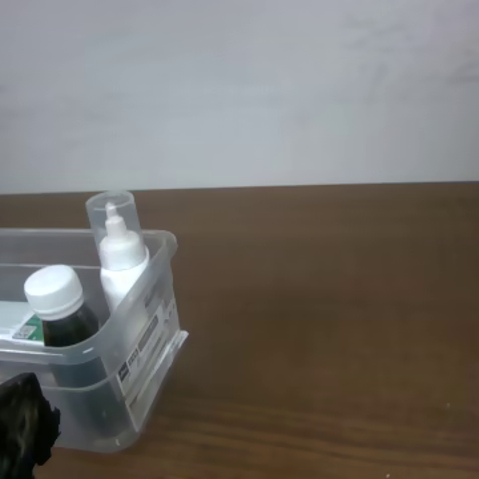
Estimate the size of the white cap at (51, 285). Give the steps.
Real size ~ 3.1 cm
Endpoints: (43, 269), (66, 316)
Size in the image = sqrt((66 - 43)**2 + (316 - 269)**2) = 52 px
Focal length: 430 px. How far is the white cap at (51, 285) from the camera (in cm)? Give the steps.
Depth = focal length * real size / size in the image = 430 * 3.1 / 52 = 25.6 cm
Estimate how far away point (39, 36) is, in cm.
59.0
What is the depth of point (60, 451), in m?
0.28
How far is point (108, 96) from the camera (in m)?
0.61
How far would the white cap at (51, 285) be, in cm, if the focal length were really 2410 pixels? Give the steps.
Depth = focal length * real size / size in the image = 2410 * 3.1 / 52 = 143.7 cm
